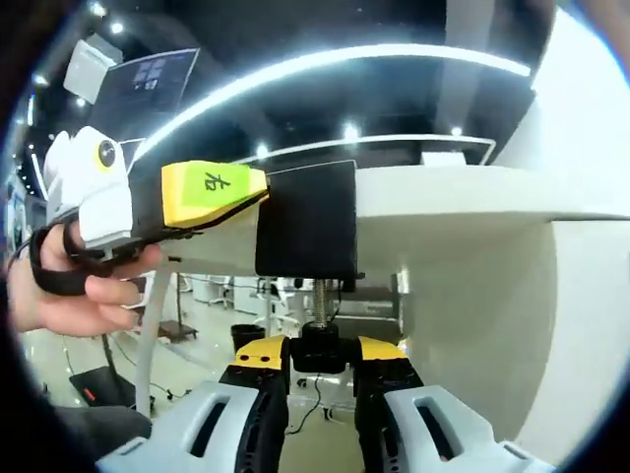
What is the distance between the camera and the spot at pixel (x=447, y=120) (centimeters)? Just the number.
239.2
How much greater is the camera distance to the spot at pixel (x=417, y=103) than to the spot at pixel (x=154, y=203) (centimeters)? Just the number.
218.9
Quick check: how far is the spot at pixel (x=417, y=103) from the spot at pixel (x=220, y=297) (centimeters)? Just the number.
392.8
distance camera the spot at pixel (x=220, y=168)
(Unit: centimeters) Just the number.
7.6
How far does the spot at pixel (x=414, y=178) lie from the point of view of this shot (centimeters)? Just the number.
8.1
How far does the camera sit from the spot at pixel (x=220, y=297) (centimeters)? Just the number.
265.3
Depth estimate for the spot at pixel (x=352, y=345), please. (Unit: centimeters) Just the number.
9.8
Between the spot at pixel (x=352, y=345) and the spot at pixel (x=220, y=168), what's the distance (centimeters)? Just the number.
10.6
